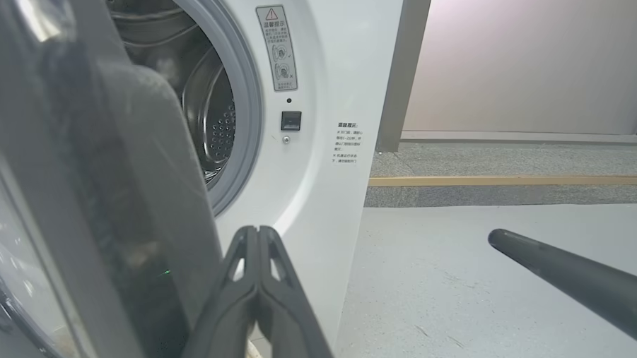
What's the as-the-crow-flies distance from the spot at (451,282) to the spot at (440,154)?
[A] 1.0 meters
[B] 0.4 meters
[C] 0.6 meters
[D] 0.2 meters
C
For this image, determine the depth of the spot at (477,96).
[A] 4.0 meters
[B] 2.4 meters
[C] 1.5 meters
C
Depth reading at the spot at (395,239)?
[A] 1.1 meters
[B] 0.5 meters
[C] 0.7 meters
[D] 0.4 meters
A
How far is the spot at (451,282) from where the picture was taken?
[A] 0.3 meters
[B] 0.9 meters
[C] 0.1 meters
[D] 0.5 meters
B
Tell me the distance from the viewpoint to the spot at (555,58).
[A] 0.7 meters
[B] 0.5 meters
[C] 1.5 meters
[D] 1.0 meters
C
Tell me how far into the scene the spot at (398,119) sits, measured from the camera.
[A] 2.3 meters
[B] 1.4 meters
B
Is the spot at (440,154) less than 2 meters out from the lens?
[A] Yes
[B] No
A
